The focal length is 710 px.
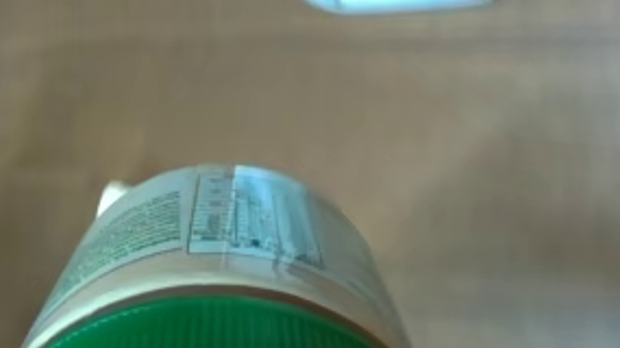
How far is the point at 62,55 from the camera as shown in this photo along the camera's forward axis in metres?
0.475

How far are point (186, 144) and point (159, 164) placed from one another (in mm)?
24

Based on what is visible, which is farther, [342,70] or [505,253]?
[342,70]

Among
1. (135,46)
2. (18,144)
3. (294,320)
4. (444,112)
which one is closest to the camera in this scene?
(294,320)

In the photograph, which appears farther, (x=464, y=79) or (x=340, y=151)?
(x=340, y=151)

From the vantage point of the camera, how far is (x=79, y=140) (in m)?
0.460

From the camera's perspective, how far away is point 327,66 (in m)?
0.348

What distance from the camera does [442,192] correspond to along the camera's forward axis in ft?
1.025

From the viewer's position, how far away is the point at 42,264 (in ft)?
1.572

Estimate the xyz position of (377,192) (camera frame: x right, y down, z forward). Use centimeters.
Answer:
(3.0, 0.8, 33.1)

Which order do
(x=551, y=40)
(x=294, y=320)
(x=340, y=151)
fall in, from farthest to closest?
(x=340, y=151)
(x=551, y=40)
(x=294, y=320)

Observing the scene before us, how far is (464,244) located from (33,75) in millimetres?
342

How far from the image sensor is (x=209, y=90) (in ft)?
1.291

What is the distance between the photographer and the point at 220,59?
0.389 metres

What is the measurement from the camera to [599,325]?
0.275 meters

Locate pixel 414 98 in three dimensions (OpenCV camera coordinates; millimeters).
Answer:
(45, -34, 321)

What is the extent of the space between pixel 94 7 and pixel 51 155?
10.8cm

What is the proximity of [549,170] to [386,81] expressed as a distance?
0.083 metres

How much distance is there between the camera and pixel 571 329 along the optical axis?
0.921 feet

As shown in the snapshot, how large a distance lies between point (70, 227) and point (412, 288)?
0.825 feet

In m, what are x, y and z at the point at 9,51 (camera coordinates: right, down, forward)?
(-0.229, -0.094, 0.514)

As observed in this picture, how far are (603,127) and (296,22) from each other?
6.08 inches

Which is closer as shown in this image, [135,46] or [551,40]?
[551,40]
